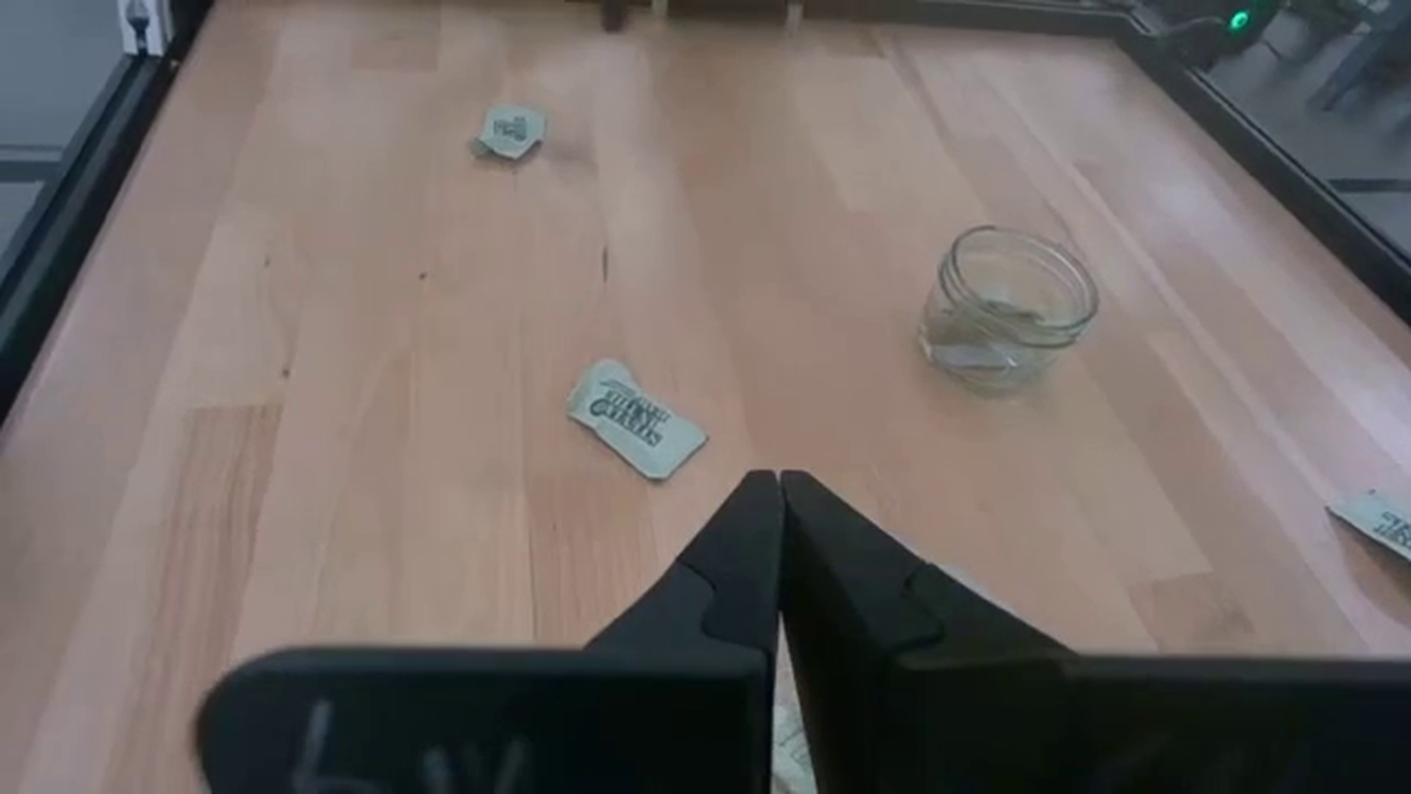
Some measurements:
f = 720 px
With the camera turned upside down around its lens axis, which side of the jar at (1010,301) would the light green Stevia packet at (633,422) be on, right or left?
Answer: right
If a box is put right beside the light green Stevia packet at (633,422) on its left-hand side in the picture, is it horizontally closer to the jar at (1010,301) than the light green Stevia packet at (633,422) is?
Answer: no
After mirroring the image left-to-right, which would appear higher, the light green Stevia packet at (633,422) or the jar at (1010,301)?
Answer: the jar
